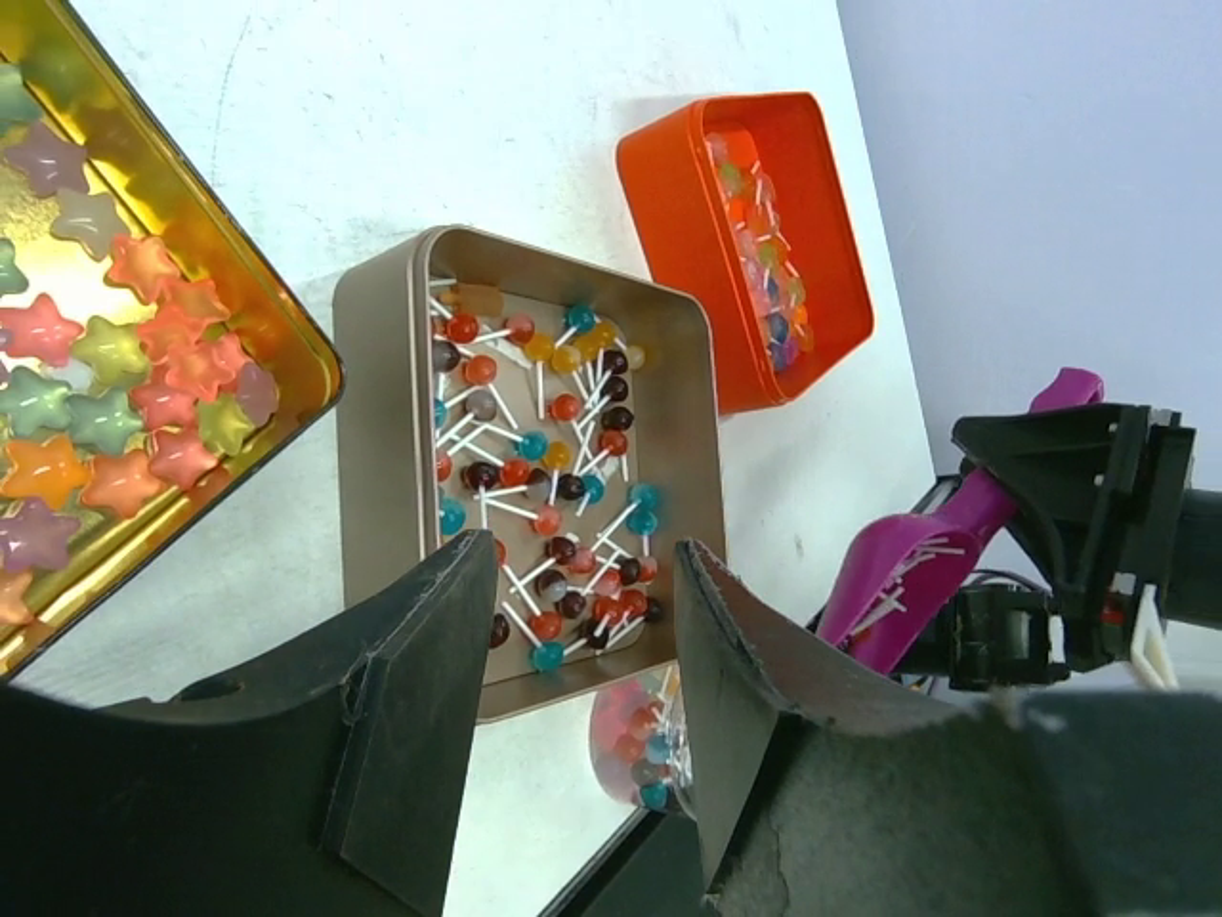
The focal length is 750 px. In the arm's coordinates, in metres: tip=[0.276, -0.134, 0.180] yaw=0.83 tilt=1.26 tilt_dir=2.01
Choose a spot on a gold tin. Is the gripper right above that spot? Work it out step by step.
Gold tin: at (113, 383)
Where the gripper would land: (232, 574)
Offset right in the image ≈ -0.046 m
Offset up in the image ≈ 0.057 m
Image right, in the arm's axes = (cos(yaw), sin(yaw)) = (cos(0.83), sin(0.83)) = (0.675, 0.738)
Image up, in the arm's axes = (-sin(yaw), cos(yaw)) = (-0.738, 0.675)
Move = offset right · image right + offset up · image up = -0.046 · (0.675, 0.738) + 0.057 · (-0.738, 0.675) = (-0.073, 0.005) m
New position = tip + move = (0.276, -0.134) + (-0.073, 0.005) = (0.203, -0.129) m
Length of the move = √((-0.073)² + 0.005²) = 0.073 m
Lined up (within 0.02 m)? 0.073 ≥ 0.02, so no
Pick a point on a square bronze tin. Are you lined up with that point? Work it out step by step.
Square bronze tin: at (545, 476)
Where the gripper would land: (232, 574)
Offset right in the image ≈ 0.133 m
Offset up in the image ≈ 0.051 m
Image right, in the arm's axes = (cos(yaw), sin(yaw)) = (cos(0.83), sin(0.83)) = (0.675, 0.738)
Image up, in the arm's axes = (-sin(yaw), cos(yaw)) = (-0.738, 0.675)
Move = offset right · image right + offset up · image up = 0.133 · (0.675, 0.738) + 0.051 · (-0.738, 0.675) = (0.052, 0.133) m
New position = tip + move = (0.276, -0.134) + (0.052, 0.133) = (0.328, -0.001) m
Length of the move = √(0.052² + 0.133²) = 0.143 m
Lined up (within 0.02 m)? 0.143 ≥ 0.02, so no
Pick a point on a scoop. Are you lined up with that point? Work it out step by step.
Scoop: at (936, 554)
Where the gripper would land: (232, 574)
Offset right in the image ≈ 0.274 m
Offset up in the image ≈ 0.017 m
Image right, in the arm's axes = (cos(yaw), sin(yaw)) = (cos(0.83), sin(0.83)) = (0.675, 0.738)
Image up, in the arm's axes = (-sin(yaw), cos(yaw)) = (-0.738, 0.675)
Move = offset right · image right + offset up · image up = 0.274 · (0.675, 0.738) + 0.017 · (-0.738, 0.675) = (0.172, 0.214) m
New position = tip + move = (0.276, -0.134) + (0.172, 0.214) = (0.448, 0.080) m
Length of the move = √(0.172² + 0.214²) = 0.275 m
Lined up (within 0.02 m)? 0.275 ≥ 0.02, so no
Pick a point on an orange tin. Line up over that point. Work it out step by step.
Orange tin: at (755, 239)
Where the gripper would land: (232, 574)
Offset right in the image ≈ 0.333 m
Offset up in the image ≈ 0.253 m
Image right, in the arm's axes = (cos(yaw), sin(yaw)) = (cos(0.83), sin(0.83)) = (0.675, 0.738)
Image up, in the arm's axes = (-sin(yaw), cos(yaw)) = (-0.738, 0.675)
Move = offset right · image right + offset up · image up = 0.333 · (0.675, 0.738) + 0.253 · (-0.738, 0.675) = (0.038, 0.417) m
New position = tip + move = (0.276, -0.134) + (0.038, 0.417) = (0.314, 0.283) m
Length of the move = √(0.038² + 0.417²) = 0.419 m
Lined up to begin with (within 0.02 m)? 0.419 ≥ 0.02, so no
